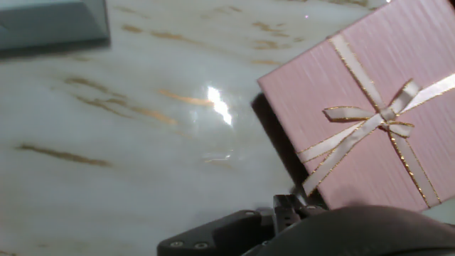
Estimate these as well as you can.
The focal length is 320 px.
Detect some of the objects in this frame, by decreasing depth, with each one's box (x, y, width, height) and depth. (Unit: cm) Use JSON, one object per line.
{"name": "light blue box", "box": [0, 0, 109, 50], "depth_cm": 26.9}
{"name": "pink gift box", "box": [259, 0, 196, 211], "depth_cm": 24.5}

